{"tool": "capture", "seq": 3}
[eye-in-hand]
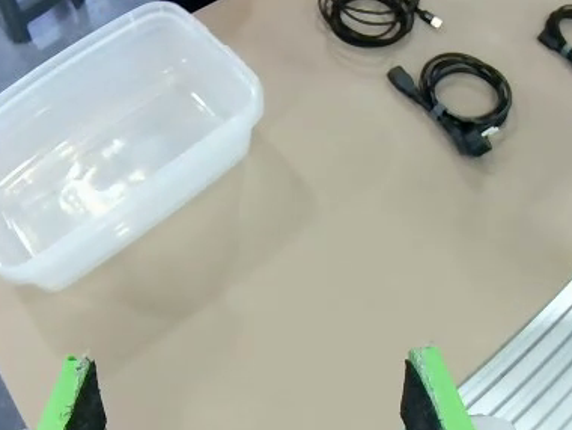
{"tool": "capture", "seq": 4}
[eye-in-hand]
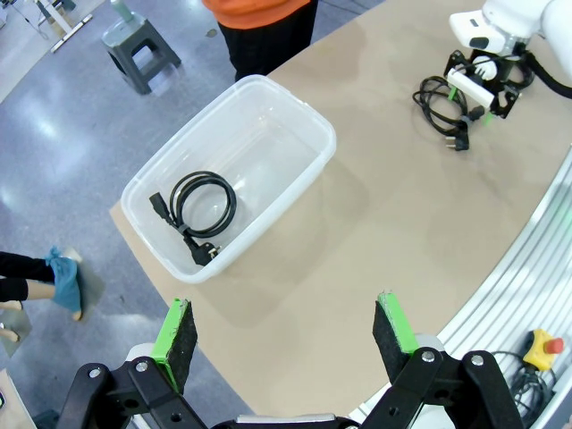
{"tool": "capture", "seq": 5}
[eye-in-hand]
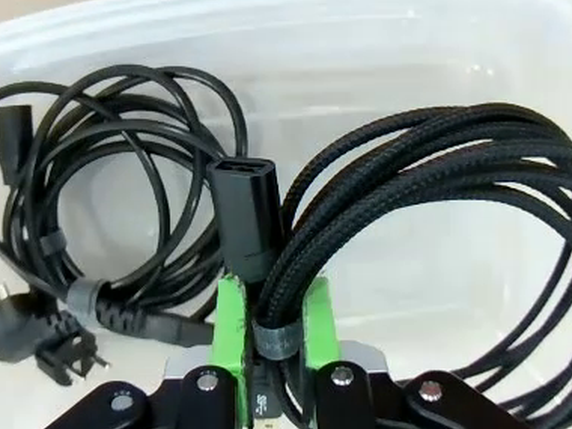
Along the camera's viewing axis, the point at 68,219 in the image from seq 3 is 60 cm out.
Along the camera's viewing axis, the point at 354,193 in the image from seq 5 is 13 cm out.
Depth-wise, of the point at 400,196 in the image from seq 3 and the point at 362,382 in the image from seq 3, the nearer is the point at 362,382 in the image from seq 3.
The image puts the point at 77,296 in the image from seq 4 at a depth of 147 cm.
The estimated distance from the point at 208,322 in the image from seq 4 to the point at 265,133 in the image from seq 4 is 37 cm.
